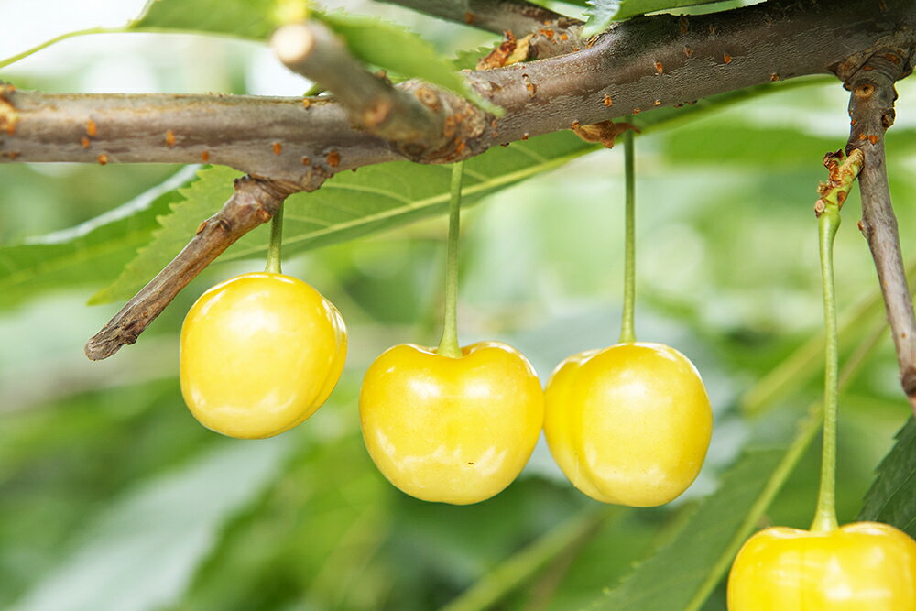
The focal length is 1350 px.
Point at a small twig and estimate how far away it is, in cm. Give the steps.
Location: (191, 260)
Edges: (89, 357), (288, 183)
Apparent size = √((288 − 89)² + (357 − 183)²) = 264 px
Real size ≈ 3.1 cm
Distance = focal length × real size ÷ apparent size = 1350 × 3.1 ÷ 264 = 15.9 cm
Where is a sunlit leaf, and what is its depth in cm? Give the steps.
Location: (346, 205)
Edges: (93, 297), (592, 147)
Apparent size = √((592 − 93)² + (297 − 147)²) = 521 px
Real size ≈ 7.9 cm
Distance = focal length × real size ÷ apparent size = 1350 × 7.9 ÷ 521 = 20.5 cm
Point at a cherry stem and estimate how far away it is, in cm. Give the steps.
Location: (830, 374)
Edges: (827, 530), (830, 203)
Apparent size = √((830 − 827)² + (530 − 203)²) = 327 px
Real size ≈ 3.8 cm
Distance = focal length × real size ÷ apparent size = 1350 × 3.8 ÷ 327 = 15.7 cm
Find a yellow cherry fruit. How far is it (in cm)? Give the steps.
Location: (451, 419)
Edges: (361, 422), (542, 417)
Apparent size = √((542 − 361)² + (422 − 417)²) = 181 px
Real size ≈ 2.4 cm
Distance = focal length × real size ÷ apparent size = 1350 × 2.4 ÷ 181 = 17.9 cm
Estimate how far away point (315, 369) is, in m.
0.167
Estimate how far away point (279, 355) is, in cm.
16.4
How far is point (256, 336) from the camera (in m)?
0.163
